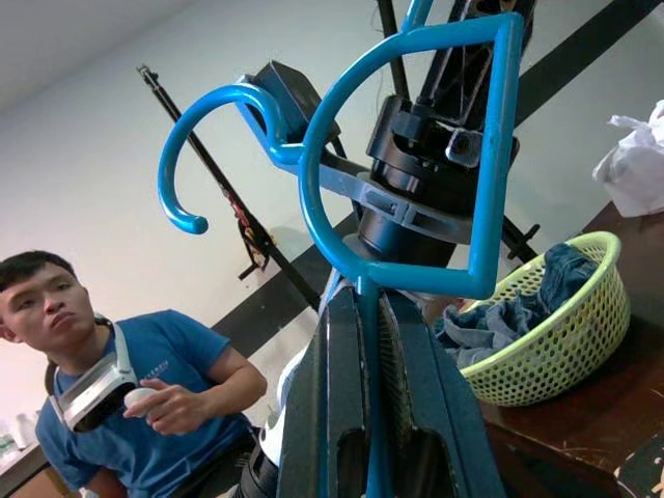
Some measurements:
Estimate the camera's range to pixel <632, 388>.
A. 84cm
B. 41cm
B
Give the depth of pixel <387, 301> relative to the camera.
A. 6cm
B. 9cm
B
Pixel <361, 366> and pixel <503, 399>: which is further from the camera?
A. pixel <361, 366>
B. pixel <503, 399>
B
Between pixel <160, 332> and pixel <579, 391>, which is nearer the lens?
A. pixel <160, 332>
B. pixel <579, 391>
B
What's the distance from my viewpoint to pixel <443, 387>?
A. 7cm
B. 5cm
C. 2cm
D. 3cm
A
